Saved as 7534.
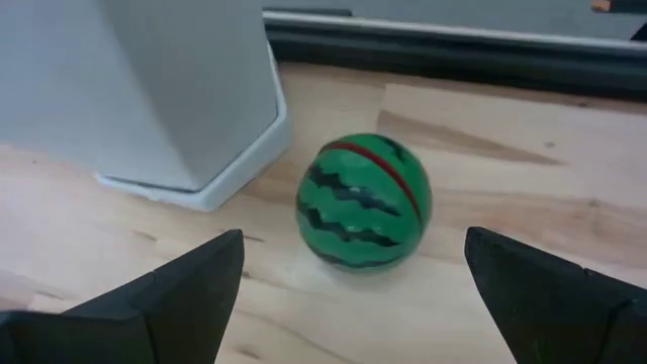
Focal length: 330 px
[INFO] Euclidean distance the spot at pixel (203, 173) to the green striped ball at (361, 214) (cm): 8.9
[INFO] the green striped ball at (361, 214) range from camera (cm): 13.4
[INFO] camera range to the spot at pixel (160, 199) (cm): 19.6
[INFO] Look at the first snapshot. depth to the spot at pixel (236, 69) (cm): 14.6
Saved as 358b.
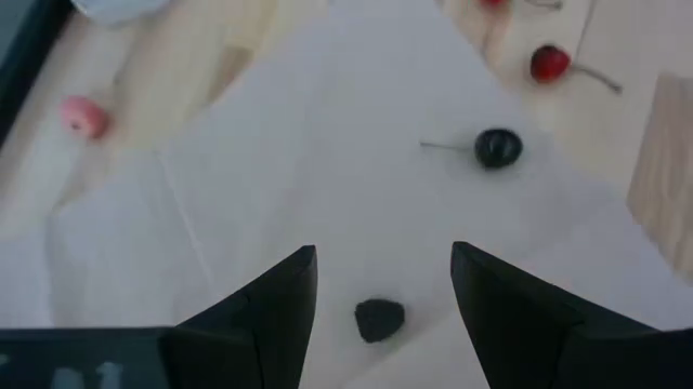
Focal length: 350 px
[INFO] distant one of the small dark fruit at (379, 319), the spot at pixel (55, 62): spot at pixel (55, 62)
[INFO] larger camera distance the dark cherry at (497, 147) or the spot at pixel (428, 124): spot at pixel (428, 124)
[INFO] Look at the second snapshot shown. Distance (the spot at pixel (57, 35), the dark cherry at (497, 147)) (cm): 42.2
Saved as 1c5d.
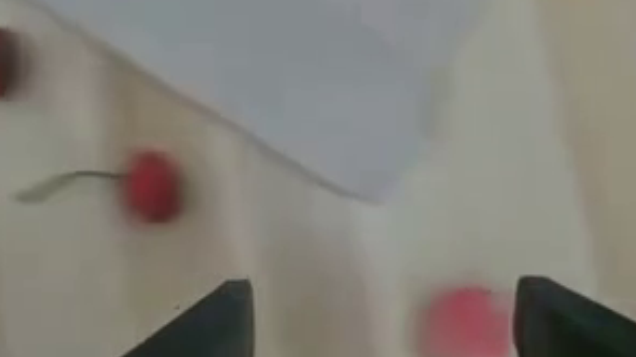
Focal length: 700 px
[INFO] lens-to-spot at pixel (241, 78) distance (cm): 25.4
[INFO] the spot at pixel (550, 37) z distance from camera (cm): 28.4
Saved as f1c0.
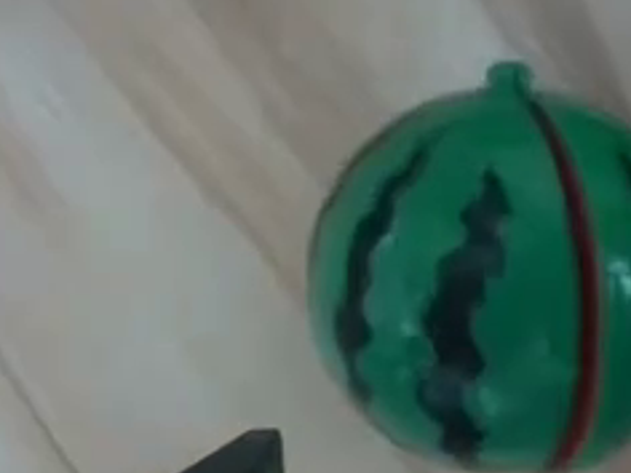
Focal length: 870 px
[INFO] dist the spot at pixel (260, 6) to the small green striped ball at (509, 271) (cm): 8.7
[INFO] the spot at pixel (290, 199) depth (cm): 17.8
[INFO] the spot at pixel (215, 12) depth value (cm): 18.1
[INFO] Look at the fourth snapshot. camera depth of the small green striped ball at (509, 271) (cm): 11.8
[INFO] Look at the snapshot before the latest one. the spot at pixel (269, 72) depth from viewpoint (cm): 25.6
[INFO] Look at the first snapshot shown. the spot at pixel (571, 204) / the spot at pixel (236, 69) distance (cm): 18.0
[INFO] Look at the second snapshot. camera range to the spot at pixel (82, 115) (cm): 28.1
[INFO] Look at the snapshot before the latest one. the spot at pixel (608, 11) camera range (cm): 29.2
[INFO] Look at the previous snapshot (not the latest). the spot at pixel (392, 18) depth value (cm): 26.9
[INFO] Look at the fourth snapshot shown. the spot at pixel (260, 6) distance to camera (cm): 17.9
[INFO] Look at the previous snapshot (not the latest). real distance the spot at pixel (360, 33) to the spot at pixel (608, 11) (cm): 10.9
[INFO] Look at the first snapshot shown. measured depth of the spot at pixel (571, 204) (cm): 17.0
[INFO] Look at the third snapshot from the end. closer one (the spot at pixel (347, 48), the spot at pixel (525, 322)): spot at pixel (525, 322)
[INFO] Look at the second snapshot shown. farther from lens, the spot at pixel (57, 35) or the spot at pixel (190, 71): spot at pixel (57, 35)
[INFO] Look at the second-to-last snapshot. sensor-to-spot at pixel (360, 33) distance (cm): 26.6
